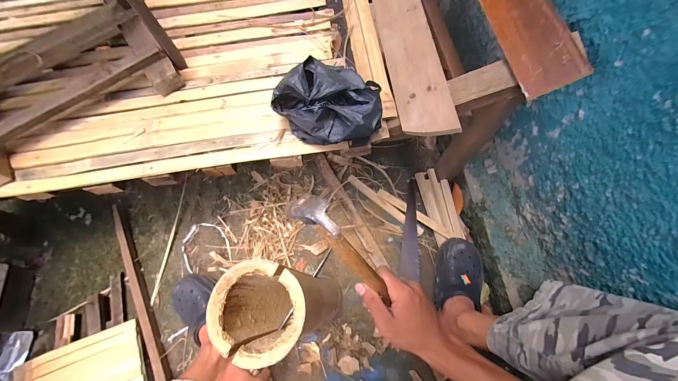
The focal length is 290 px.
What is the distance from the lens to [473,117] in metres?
0.647

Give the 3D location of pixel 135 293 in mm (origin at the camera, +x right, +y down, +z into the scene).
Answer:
(-563, 285, 802)

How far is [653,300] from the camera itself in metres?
0.447

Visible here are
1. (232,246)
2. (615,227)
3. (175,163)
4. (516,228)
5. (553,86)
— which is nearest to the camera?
(553,86)

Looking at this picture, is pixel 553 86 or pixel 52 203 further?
pixel 52 203

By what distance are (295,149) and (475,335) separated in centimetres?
54.7

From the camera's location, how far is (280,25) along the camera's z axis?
2.356 ft

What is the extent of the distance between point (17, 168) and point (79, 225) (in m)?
0.354

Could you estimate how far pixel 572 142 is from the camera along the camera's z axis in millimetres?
548

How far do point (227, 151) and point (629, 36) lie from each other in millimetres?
690

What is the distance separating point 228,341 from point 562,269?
67.6cm

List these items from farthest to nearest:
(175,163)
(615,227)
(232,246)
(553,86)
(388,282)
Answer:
(232,246)
(175,163)
(615,227)
(553,86)
(388,282)

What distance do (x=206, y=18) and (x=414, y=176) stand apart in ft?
2.399

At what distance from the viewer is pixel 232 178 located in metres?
0.955

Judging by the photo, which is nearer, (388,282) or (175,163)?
(388,282)

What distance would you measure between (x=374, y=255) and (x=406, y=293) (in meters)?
0.445

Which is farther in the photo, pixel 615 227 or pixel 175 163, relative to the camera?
pixel 175 163

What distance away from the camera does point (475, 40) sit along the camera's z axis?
0.815m

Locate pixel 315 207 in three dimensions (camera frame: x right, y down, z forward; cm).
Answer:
(-2.5, 1.9, 31.2)

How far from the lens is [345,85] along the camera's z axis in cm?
53.4

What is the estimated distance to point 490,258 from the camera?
756mm

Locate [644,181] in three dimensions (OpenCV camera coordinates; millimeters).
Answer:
(454, -14, 431)

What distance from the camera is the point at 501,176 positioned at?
78.1cm
